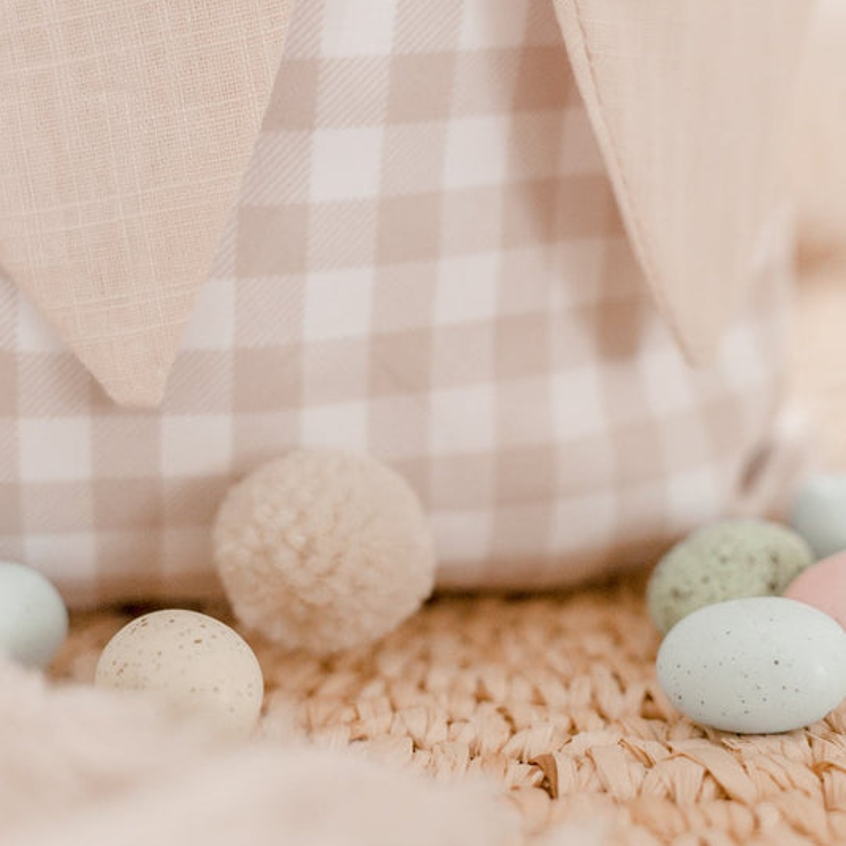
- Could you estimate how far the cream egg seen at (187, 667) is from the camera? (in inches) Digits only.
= 15.5
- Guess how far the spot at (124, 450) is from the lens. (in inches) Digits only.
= 17.2
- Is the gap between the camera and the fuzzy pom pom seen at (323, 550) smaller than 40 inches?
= Yes
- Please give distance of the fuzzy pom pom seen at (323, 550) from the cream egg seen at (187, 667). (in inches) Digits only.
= 1.7
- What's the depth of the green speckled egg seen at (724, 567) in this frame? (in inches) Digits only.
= 17.2
